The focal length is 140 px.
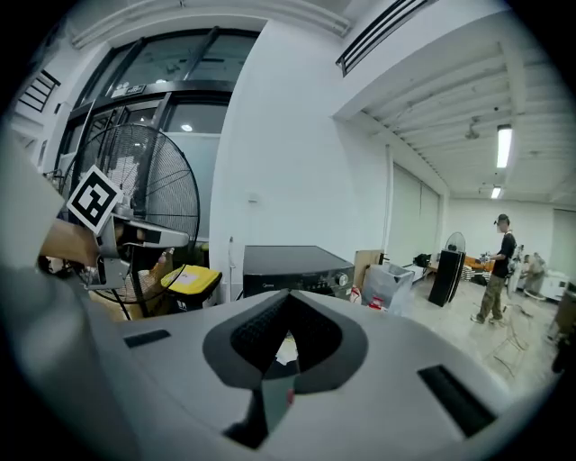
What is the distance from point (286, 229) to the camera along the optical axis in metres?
1.370

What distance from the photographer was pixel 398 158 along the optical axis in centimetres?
207.6

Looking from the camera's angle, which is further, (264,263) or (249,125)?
(249,125)

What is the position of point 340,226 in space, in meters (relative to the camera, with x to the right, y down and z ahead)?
(0.608, 0.016, 1.598)

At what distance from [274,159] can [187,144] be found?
1.100 metres

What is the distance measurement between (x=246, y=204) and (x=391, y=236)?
2.638m

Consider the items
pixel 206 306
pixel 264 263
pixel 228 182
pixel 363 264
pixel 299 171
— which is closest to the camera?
pixel 264 263

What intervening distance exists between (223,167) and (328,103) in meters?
1.566

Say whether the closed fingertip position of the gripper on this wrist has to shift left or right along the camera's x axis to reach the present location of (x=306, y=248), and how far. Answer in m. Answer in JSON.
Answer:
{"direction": "right", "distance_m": 0.132}

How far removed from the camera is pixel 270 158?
1.253 m

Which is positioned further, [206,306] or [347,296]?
[206,306]

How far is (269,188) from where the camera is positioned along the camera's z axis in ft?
4.190

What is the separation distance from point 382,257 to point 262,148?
213.1 cm

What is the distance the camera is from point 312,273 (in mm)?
614

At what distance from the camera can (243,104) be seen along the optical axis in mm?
1094

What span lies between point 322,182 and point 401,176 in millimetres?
2240

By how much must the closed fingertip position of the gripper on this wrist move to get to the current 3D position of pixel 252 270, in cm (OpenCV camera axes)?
(-16.2, 14.8, 46.9)

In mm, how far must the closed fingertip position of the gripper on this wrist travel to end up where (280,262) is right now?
630

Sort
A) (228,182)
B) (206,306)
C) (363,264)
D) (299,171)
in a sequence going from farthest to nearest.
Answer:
(363,264) → (299,171) → (228,182) → (206,306)

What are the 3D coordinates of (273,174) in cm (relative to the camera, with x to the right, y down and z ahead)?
(-16.9, -49.5, 127.5)

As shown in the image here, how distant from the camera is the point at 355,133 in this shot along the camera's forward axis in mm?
1581

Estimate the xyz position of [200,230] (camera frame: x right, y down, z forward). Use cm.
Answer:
(-101.9, 5.6, 137.6)

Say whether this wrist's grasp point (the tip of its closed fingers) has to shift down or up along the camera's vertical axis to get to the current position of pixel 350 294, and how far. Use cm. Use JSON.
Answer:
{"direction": "down", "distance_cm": 36.6}

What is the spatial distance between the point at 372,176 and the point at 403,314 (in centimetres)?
230.8

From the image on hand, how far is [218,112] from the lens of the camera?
1.332m

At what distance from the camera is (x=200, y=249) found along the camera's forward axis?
4.524ft

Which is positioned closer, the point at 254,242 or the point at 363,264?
the point at 254,242
